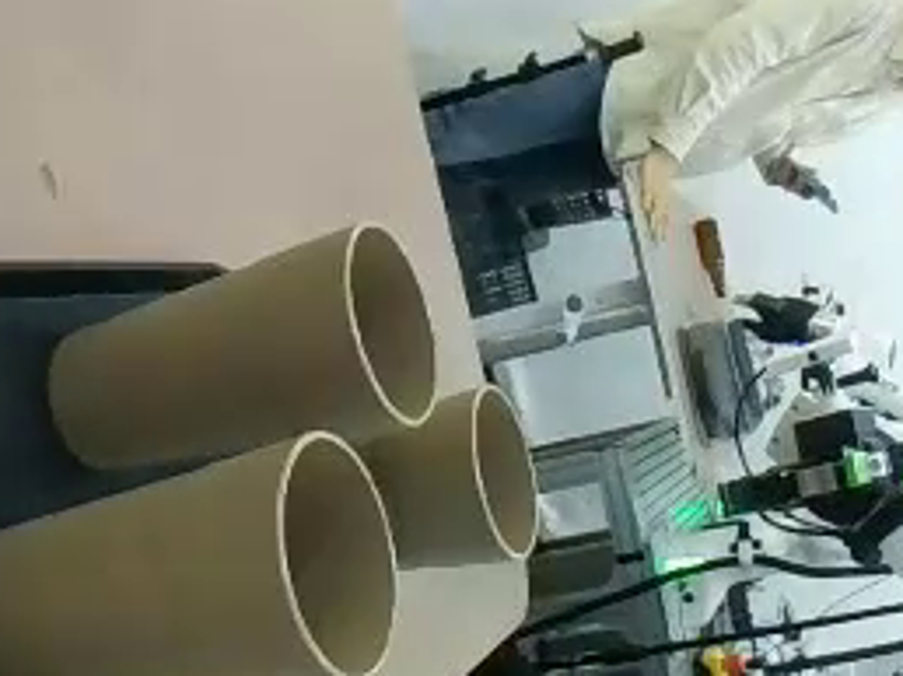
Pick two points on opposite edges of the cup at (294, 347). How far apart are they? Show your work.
Physical size ≈ 16.9 cm
Edge pixels: (55, 408), (428, 314)
Size in the image = √((428 - 55)² + (408 - 314)²) = 385 px
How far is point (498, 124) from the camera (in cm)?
237.0
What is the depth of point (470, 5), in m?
3.33
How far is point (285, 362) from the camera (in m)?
0.49
